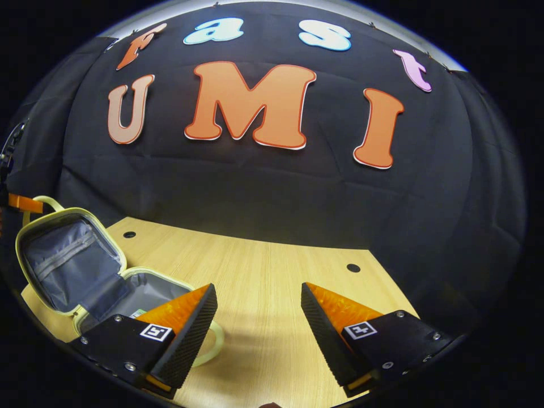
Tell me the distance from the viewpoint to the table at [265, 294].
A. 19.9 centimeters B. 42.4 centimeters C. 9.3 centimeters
B. 42.4 centimeters
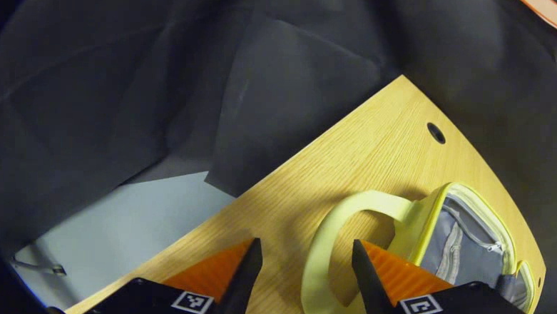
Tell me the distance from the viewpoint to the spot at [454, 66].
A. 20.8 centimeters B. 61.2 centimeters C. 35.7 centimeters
C. 35.7 centimeters
